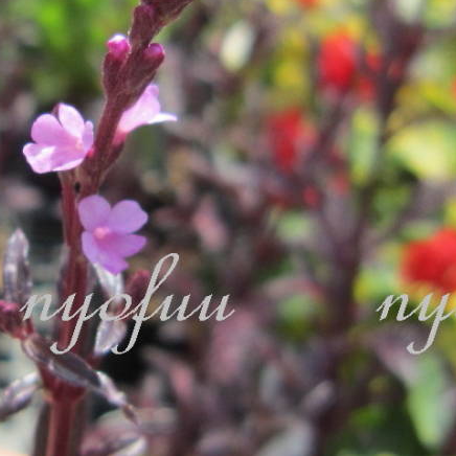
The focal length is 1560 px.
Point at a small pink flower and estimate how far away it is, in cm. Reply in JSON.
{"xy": [111, 232], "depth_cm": 26.8}
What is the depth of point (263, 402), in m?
0.465
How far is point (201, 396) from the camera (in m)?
0.477
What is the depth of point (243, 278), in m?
0.496
